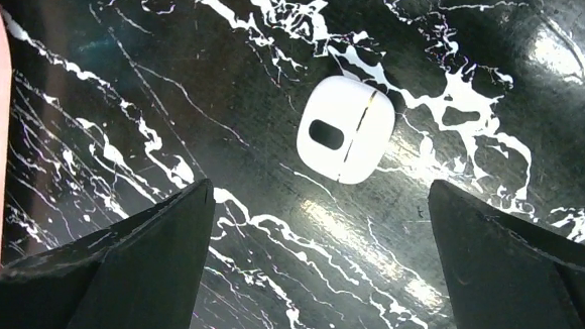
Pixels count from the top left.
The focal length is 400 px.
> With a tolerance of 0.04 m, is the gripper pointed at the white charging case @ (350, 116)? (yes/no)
Yes
